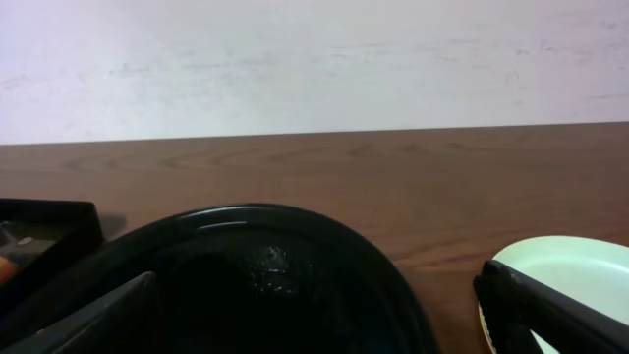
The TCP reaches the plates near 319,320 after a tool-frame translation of 0.7 cm right, 16.3 cm down and 13.3 cm forward.
